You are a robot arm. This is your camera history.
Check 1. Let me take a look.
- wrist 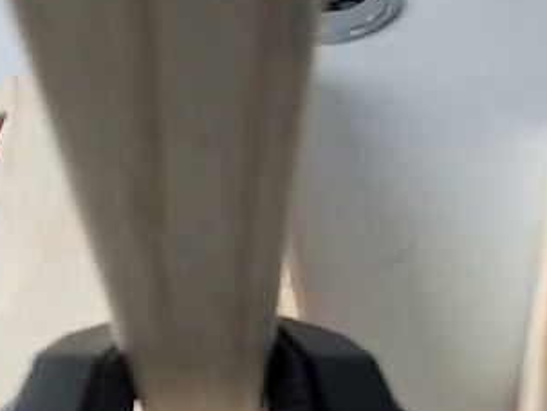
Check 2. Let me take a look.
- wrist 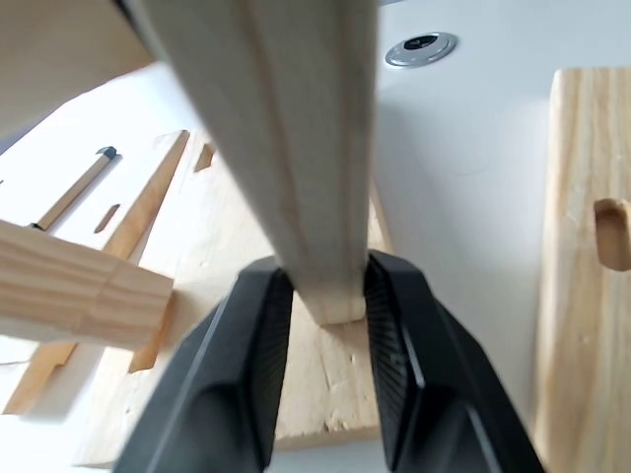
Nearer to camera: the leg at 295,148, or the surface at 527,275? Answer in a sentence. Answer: For the leg at 295,148 versus the surface at 527,275, closer to the camera is the leg at 295,148.
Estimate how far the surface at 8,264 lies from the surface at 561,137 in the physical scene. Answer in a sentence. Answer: Between the surface at 561,137 and the surface at 8,264, the distance is 8.9 inches.
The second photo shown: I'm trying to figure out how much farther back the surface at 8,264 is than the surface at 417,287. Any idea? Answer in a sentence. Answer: Measured from the camera, the surface at 8,264 sits behind the surface at 417,287 by 1.5 inches.
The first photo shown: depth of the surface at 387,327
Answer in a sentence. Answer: The distance from the camera to the surface at 387,327 is 5.9 inches.
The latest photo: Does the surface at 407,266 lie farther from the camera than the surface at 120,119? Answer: no
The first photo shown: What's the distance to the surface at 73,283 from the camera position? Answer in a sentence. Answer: The z-distance from the camera to the surface at 73,283 is 5.8 inches.
